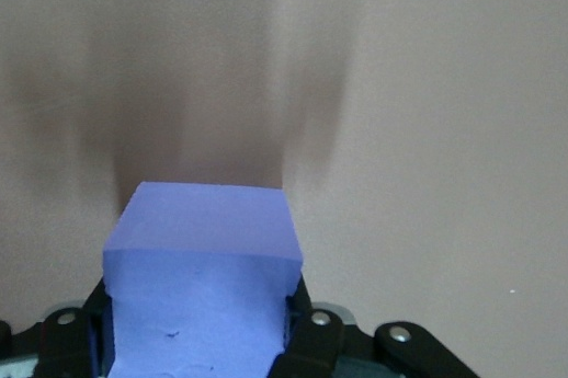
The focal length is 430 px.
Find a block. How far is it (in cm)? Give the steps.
Pixel: (202, 259)
Edge pixels: (106, 287), (295, 287)
Size in pixels = 295 - 106 = 189 px
Actual size: about 5.5 cm
Depth = focal length * actual size / size in pixels = 430 * 5.5 / 189 = 12.5 cm
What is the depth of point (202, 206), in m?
0.151
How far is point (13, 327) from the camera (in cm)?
19.1
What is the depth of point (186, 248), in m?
0.122
